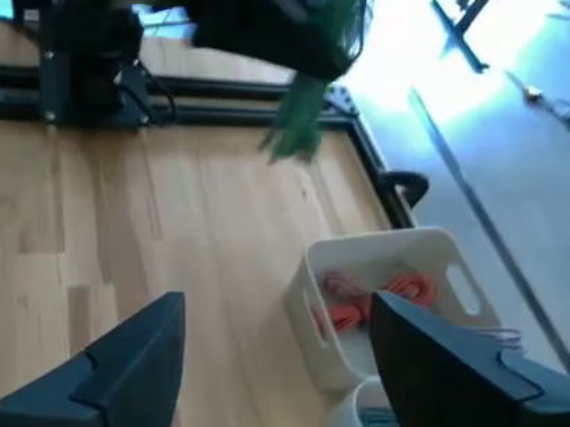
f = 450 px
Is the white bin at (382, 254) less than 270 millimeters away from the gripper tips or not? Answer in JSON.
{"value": false}

